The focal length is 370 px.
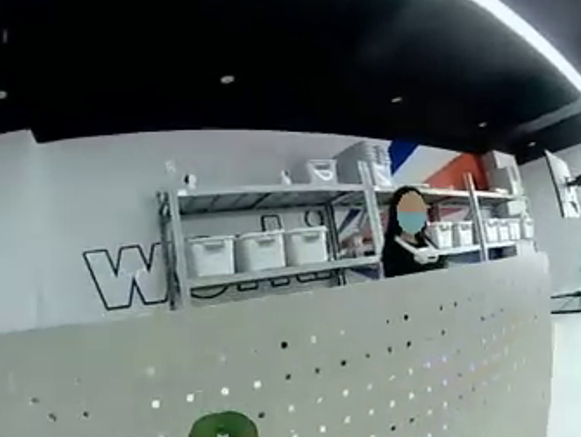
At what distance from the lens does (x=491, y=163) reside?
182.95 inches

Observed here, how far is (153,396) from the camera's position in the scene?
0.220 metres

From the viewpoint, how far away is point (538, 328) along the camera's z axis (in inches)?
17.33

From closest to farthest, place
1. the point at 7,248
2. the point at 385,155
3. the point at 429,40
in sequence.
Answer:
1. the point at 7,248
2. the point at 429,40
3. the point at 385,155

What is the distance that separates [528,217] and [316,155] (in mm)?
3034

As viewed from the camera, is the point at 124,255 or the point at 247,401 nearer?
the point at 247,401

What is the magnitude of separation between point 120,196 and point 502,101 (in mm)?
4107

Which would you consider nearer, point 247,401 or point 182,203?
point 247,401

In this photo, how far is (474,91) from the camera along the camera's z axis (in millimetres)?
3383

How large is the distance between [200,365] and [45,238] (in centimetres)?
264.1

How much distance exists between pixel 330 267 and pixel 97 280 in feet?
5.578

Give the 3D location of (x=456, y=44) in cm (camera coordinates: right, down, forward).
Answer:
(147.2, -152.7, 268.0)

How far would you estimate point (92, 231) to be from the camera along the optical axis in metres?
2.448

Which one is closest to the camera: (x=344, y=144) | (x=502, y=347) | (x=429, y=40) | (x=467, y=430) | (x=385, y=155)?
(x=467, y=430)

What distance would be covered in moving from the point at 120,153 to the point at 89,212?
1.807ft

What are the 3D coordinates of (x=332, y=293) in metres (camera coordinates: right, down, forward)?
(0.035, 0.061, 0.297)

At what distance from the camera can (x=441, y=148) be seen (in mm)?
4440

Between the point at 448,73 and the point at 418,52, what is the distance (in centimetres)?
51.1

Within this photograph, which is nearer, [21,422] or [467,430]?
[21,422]

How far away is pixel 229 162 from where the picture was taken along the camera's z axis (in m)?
3.096

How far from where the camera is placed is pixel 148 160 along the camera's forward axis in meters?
2.784

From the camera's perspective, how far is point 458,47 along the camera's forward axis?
2726 mm

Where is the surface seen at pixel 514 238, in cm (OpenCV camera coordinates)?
(277.7, 11.7, 392.7)
